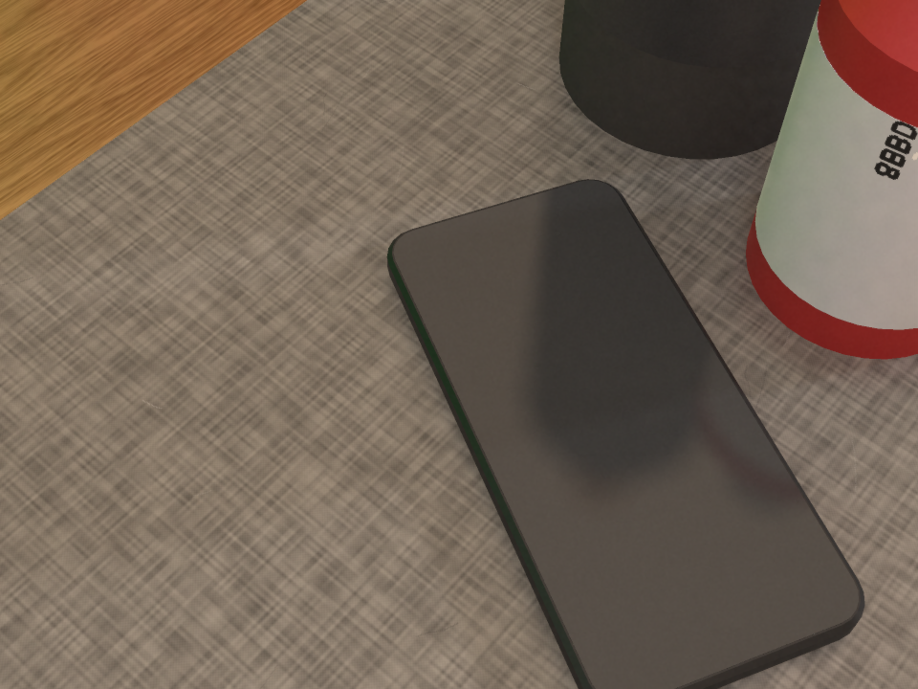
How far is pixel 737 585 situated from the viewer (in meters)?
0.33

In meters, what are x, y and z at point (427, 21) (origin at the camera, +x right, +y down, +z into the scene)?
(-0.011, -0.114, 0.455)

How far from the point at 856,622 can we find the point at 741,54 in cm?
16.7

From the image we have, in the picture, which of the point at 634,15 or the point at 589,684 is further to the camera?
the point at 634,15

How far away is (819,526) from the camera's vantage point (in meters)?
0.34

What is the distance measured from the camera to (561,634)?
31.8 cm

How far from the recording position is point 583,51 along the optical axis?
16.21 inches

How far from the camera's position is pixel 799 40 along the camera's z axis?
38.6 cm

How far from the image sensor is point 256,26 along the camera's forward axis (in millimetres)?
1627

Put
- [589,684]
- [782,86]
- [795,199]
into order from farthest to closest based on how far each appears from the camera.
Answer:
[782,86] > [795,199] > [589,684]

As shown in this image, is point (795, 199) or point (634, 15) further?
point (634, 15)

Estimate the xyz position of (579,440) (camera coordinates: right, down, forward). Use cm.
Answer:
(3.3, 2.6, 34.8)

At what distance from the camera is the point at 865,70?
0.992ft

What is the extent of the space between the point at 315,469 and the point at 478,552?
5.1 centimetres

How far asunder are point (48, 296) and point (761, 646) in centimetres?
22.6

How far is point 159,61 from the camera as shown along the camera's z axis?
1588 mm

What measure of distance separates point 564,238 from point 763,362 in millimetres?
69

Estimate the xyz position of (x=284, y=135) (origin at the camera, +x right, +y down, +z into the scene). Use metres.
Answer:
(-0.057, -0.069, 0.423)

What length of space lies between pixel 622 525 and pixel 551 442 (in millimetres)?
30

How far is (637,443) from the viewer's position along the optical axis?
348 mm

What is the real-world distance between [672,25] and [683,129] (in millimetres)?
42

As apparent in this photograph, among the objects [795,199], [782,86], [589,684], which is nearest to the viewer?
[589,684]
